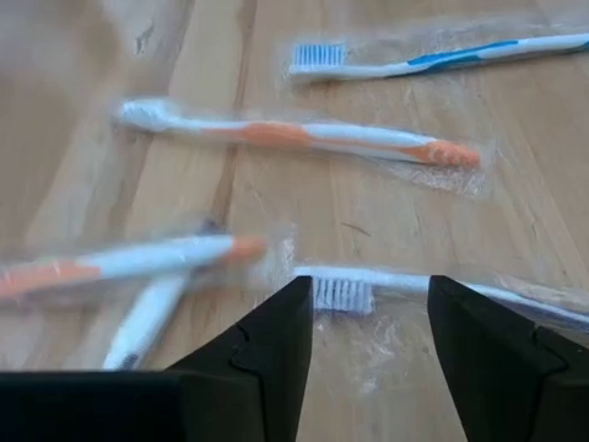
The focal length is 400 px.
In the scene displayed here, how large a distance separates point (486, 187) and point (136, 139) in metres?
0.176

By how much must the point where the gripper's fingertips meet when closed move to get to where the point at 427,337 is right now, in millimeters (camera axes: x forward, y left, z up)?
(23, -24, -20)

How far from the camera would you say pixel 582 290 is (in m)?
0.130

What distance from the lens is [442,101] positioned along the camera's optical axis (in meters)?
0.199

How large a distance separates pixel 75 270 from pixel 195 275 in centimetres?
4.4

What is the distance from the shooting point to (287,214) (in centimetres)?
17.1

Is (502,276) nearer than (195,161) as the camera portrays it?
Yes

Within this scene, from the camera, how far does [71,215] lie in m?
0.191

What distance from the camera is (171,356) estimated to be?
0.142 m

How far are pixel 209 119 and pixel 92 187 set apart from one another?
0.066 m

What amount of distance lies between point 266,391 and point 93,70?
0.880ft

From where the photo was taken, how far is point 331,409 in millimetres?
122

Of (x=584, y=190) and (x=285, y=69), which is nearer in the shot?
(x=584, y=190)

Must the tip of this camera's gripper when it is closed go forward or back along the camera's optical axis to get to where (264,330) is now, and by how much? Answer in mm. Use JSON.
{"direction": "back", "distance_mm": 35}

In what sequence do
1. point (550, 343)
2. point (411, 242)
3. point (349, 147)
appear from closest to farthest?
point (550, 343)
point (411, 242)
point (349, 147)

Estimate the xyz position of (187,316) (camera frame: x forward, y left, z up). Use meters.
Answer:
(0.150, 0.039, -0.035)

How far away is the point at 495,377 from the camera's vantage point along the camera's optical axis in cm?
6.8

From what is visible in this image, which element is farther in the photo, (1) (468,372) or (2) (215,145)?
(2) (215,145)

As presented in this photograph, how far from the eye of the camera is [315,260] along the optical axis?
0.155 m

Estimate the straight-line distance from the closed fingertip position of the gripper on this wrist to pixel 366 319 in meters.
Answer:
0.034

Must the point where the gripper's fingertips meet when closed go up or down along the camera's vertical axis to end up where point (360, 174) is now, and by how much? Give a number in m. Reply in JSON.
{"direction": "up", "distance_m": 0.040}

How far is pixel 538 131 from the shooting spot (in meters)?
0.176

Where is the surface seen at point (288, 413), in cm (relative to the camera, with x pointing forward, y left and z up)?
(7.8, 0.1, -3.8)

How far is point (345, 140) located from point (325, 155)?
12 millimetres

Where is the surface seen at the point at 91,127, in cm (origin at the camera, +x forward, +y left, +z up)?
(23.0, 11.1, 5.2)

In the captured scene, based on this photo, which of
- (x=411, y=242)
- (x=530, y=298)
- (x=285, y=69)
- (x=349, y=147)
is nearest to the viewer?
(x=530, y=298)

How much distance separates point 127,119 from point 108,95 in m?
0.039
